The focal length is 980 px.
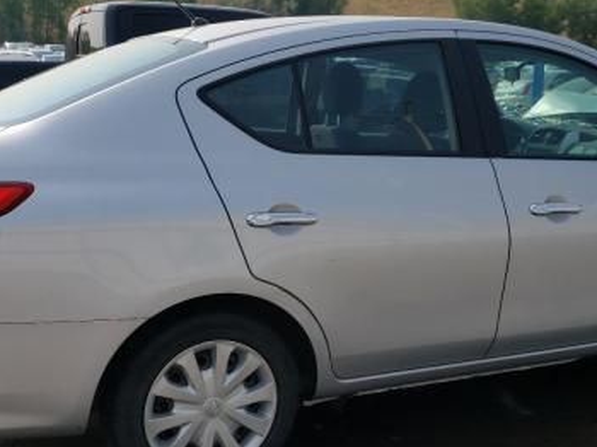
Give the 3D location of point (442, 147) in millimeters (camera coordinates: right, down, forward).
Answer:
(569, -299, 3870)

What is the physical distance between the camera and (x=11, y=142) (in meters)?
3.26

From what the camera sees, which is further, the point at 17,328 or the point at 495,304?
the point at 495,304

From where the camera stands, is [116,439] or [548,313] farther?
[548,313]

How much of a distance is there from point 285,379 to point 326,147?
87 cm

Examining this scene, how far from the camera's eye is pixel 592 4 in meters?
71.9

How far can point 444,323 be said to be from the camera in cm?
385

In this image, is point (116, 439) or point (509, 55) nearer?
point (116, 439)

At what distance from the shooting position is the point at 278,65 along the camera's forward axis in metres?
3.65

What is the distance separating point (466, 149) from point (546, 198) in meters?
0.40

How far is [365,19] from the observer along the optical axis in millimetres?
4039

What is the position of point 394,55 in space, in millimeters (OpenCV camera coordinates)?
(384, -667, 3918)

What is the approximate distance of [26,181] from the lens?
318 cm

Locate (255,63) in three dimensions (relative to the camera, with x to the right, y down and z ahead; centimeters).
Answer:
(-16, -58, 361)

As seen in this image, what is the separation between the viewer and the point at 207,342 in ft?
11.3

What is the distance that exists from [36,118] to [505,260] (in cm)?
186

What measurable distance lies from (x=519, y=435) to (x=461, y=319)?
741 millimetres

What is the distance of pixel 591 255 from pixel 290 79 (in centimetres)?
149

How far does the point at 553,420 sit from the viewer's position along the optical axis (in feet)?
14.6

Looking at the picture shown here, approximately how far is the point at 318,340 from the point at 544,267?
1035 mm

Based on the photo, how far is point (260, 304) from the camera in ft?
11.7
